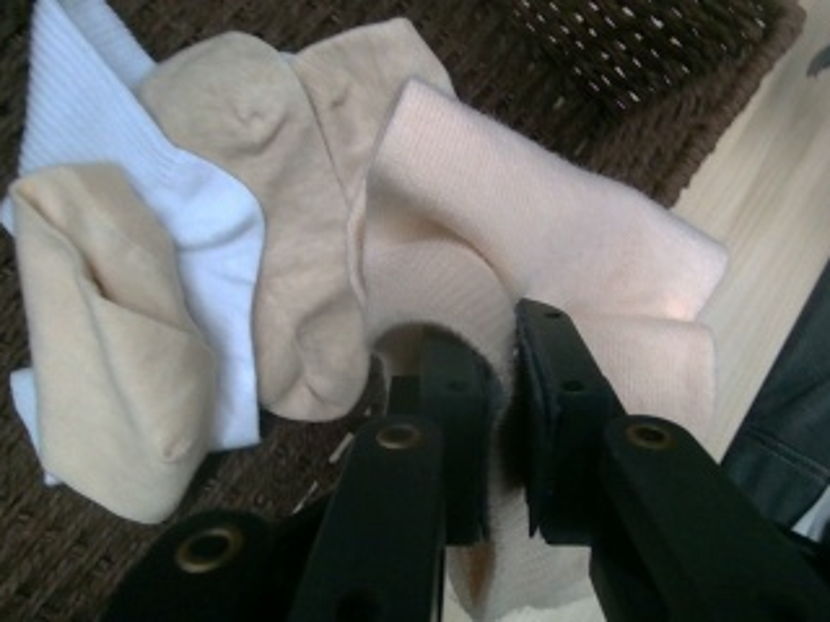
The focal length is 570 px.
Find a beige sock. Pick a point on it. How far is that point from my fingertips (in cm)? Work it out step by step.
Where the fingertips would meet: pixel (486, 348), depth ≈ 11.4 cm
Beige sock: pixel (120, 351), depth ≈ 18.5 cm
Forward = object depth − fingertip depth = 18.5 − 11.4 = 7.1 cm
Right of the fingertips ≈ -11.5 cm
Down from the fingertips ≈ 0.6 cm
Distance = √(forward² + right² + down²) = √(7.1² + (-11.5)² + 0.6²) = 13.5 cm
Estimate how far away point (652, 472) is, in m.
0.064
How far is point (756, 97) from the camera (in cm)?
34.2
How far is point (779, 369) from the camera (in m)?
0.431
